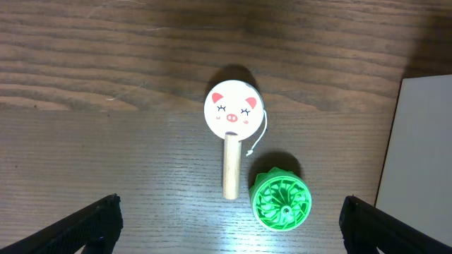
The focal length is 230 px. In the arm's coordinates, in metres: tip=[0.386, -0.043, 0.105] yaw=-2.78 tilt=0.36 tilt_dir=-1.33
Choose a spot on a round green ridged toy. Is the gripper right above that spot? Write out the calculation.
Round green ridged toy: at (280, 194)
Going straight down, the gripper lands at: (220, 151)
Gap right in the picture ≈ 0.049 m
Gap up in the picture ≈ -0.031 m
Picture right, in the arm's axes = (cos(yaw), sin(yaw)) = (cos(-2.78), sin(-2.78)) = (-0.935, -0.354)
Picture up, in the arm's axes = (-sin(yaw), cos(yaw)) = (0.354, -0.935)
Move = gap right · picture right + gap up · picture up = 0.049 · (-0.935, -0.354) + (-0.031) · (0.354, -0.935) = (-0.057, 0.012) m
Target = tip + move = (0.386, -0.043) + (-0.057, 0.012) = (0.329, -0.031) m
Length of the move = √((-0.057)² + 0.012²) = 0.058 m
Lined up (within 0.02 m)? 0.058 ≥ 0.02, so no
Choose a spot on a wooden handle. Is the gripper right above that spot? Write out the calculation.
Wooden handle: at (233, 144)
Going straight down, the gripper lands at: (220, 151)
Gap right in the picture ≈ 0.010 m
Gap up in the picture ≈ 0.010 m
Picture right, in the arm's axes = (cos(yaw), sin(yaw)) = (cos(-2.78), sin(-2.78)) = (-0.935, -0.354)
Picture up, in the arm's axes = (-sin(yaw), cos(yaw)) = (0.354, -0.935)
Move = gap right · picture right + gap up · picture up = 0.010 · (-0.935, -0.354) + 0.010 · (0.354, -0.935) = (-0.006, -0.013) m
Target = tip + move = (0.386, -0.043) + (-0.006, -0.013) = (0.380, -0.056) m
Length of the move = √((-0.006)² + (-0.013)²) = 0.014 m
Lined up (within 0.02 m)? 0.014 < 0.02, so yes
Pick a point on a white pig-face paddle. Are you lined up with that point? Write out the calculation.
White pig-face paddle: at (234, 112)
Going straight down, the gripper lands at: (220, 151)
Gap right in the picture ≈ 0.011 m
Gap up in the picture ≈ 0.037 m
Picture right, in the arm's axes = (cos(yaw), sin(yaw)) = (cos(-2.78), sin(-2.78)) = (-0.935, -0.354)
Picture up, in the arm's axes = (-sin(yaw), cos(yaw)) = (0.354, -0.935)
Move = gap right · picture right + gap up · picture up = 0.011 · (-0.935, -0.354) + 0.037 · (0.354, -0.935) = (0.003, -0.038) m
Target = tip + move = (0.386, -0.043) + (0.003, -0.038) = (0.389, -0.081) m
Length of the move = √(0.003² + (-0.038)²) = 0.038 m
Lined up (within 0.02 m)? 0.038 ≥ 0.02, so no
